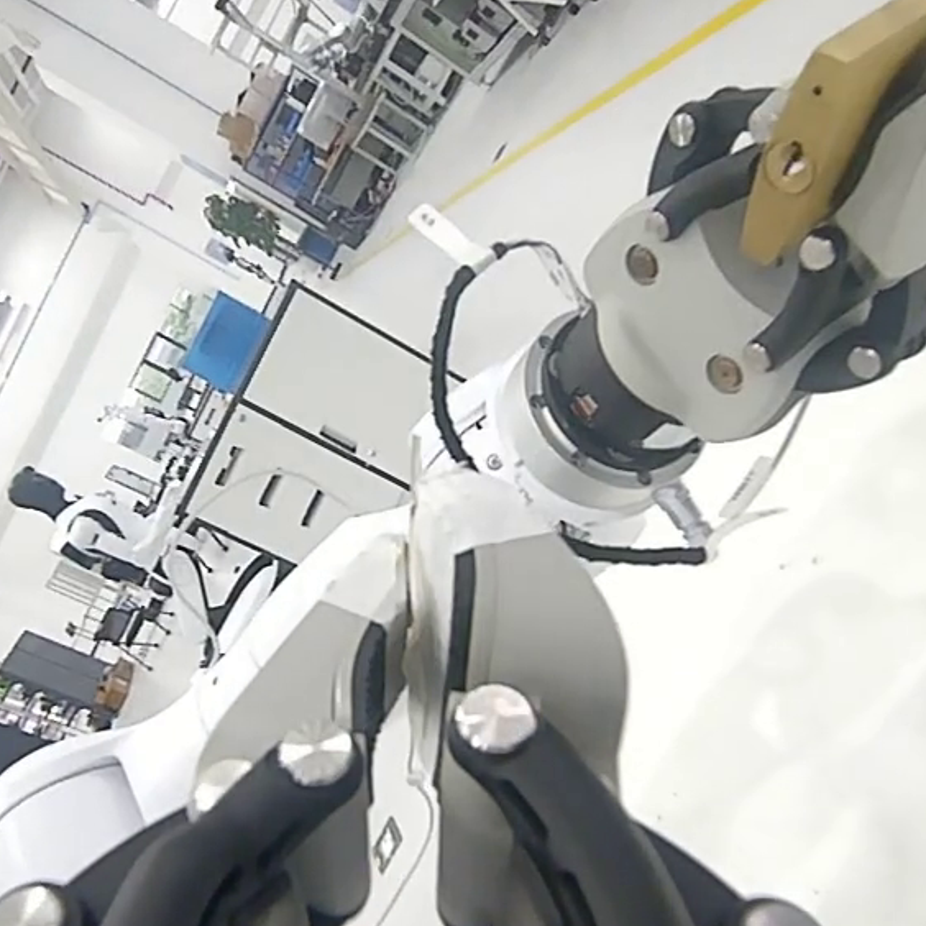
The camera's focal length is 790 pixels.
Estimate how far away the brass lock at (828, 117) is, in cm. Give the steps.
Physical size ≈ 1.7 cm
Opposite edges: (788, 94), (864, 139)
Size in the image = √((864 - 788)² + (139 - 94)²) = 88 px
Distance from the camera = focal length · physical size / size in the image = 790 · 1.7 / 88 = 15.3 cm
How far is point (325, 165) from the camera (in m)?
5.857
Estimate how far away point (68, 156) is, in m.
6.092
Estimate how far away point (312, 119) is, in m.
5.694
